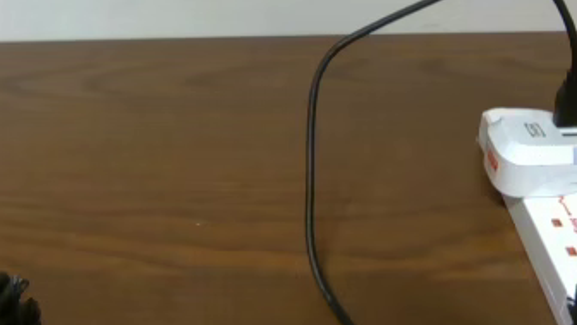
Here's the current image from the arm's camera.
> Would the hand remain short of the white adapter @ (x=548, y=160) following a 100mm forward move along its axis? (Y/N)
Y
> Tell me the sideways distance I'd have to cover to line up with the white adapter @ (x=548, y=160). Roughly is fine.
right by 147mm
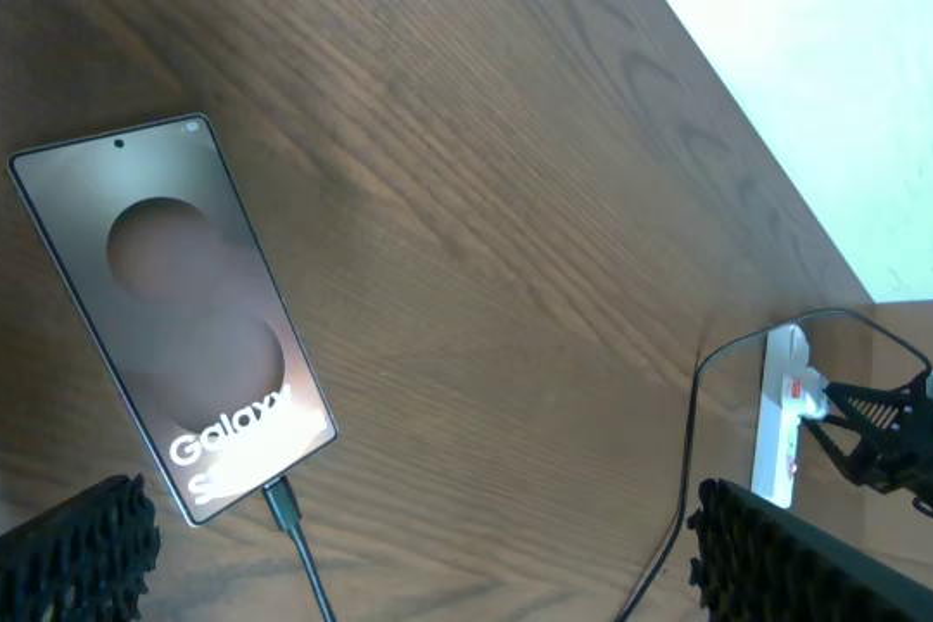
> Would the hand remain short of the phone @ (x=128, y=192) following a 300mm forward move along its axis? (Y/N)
N
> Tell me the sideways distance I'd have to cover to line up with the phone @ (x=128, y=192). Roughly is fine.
left by 122mm
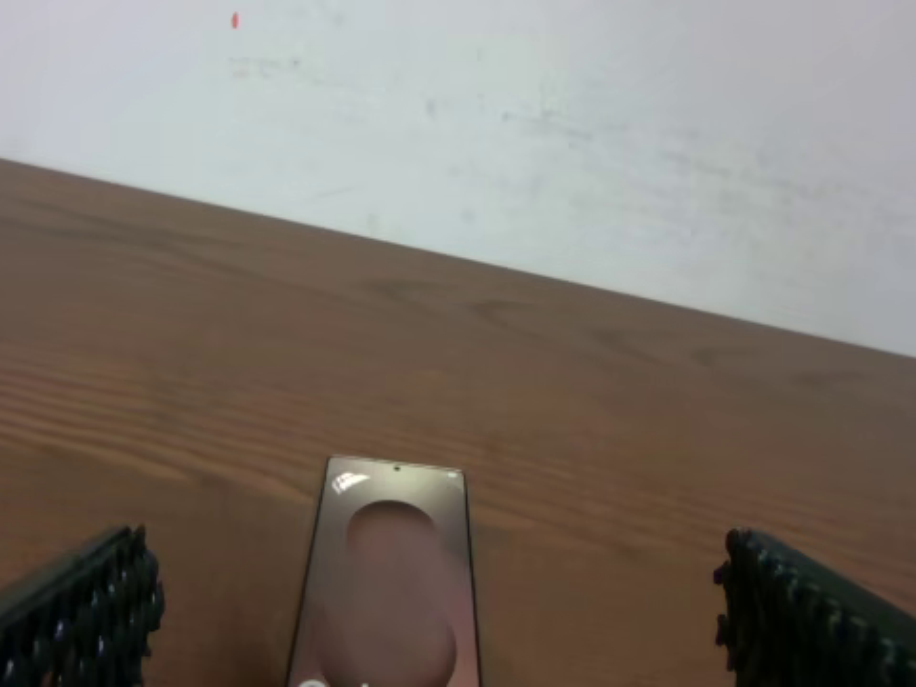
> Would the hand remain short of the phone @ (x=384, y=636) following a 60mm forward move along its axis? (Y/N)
Y
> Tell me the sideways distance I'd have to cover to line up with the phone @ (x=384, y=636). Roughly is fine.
left by 28mm
